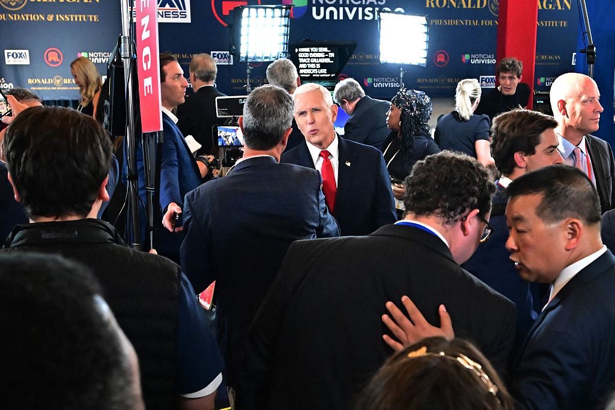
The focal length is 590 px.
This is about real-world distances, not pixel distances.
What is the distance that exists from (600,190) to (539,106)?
9.97ft

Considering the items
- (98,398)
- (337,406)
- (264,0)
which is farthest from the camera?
(264,0)

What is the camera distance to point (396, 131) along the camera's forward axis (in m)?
4.21

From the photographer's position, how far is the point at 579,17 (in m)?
5.72

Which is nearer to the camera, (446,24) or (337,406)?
(337,406)

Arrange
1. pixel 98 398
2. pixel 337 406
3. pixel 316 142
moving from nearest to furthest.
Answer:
1. pixel 98 398
2. pixel 337 406
3. pixel 316 142

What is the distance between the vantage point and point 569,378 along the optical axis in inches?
48.7

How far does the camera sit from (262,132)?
2.13m

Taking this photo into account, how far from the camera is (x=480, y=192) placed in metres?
1.55

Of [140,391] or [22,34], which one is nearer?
[140,391]

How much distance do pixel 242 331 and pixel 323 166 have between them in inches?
41.8

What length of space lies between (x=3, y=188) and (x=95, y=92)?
2637 millimetres

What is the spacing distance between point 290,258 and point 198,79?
358 centimetres

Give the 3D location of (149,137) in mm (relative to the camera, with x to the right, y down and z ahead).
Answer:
(-716, -306, 2691)

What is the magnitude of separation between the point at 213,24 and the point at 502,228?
8.59m

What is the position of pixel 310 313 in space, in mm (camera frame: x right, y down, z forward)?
(8, 263, 1445)

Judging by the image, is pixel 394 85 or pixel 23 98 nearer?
pixel 23 98

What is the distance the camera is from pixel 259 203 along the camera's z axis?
2.06 metres

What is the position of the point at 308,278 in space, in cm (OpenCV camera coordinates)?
(0, 18, 146)

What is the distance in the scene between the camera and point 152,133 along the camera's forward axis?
2701mm

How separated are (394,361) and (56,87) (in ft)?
31.3

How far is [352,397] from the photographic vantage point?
143 cm

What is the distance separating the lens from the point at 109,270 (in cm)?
124
